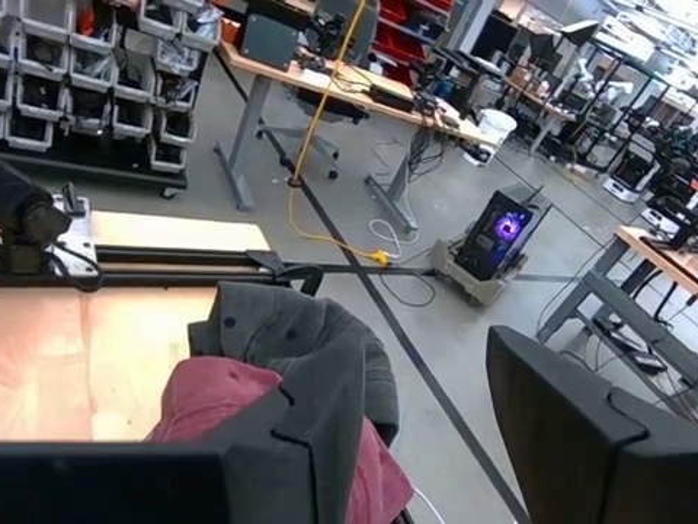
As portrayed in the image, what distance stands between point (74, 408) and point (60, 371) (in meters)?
0.055

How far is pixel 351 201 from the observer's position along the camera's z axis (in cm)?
322.7

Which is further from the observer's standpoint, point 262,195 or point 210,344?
point 262,195

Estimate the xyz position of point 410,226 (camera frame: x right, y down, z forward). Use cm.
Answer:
(43.0, -24.4, 321.2)

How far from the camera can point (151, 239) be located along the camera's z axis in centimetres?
80.1

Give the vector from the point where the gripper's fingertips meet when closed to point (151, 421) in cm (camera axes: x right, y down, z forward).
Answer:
(-24.8, 16.9, 45.4)

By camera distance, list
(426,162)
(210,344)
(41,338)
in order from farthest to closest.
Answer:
(426,162)
(41,338)
(210,344)

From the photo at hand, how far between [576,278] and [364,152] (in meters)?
2.077

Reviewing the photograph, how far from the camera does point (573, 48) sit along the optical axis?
5.079 m

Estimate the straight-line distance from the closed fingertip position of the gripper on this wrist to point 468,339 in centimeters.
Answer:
248.3

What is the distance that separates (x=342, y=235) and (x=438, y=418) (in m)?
1.276

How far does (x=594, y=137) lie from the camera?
528.8cm

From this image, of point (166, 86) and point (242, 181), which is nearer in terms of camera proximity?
point (166, 86)

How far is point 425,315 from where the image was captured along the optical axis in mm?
2504

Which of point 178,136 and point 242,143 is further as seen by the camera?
point 242,143

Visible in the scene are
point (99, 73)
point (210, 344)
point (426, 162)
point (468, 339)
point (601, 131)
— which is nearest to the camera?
point (210, 344)

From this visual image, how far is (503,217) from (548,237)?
1.893 m

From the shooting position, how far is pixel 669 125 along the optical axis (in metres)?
4.688

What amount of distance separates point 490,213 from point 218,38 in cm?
163.3

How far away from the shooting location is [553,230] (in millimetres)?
4465

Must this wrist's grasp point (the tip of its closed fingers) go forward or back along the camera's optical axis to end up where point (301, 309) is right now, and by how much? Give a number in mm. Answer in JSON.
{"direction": "forward", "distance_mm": 312}

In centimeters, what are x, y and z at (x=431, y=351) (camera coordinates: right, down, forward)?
(40.3, 43.6, 226.3)

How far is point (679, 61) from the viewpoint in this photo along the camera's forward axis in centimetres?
448.5

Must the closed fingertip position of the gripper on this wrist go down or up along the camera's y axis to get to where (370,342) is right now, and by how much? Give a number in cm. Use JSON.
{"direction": "down", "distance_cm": 5.3}

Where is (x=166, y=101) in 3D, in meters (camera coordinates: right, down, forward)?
(-0.806, -0.713, 2.126)

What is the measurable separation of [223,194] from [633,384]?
2.613 metres

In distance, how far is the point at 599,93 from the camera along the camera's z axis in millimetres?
5127
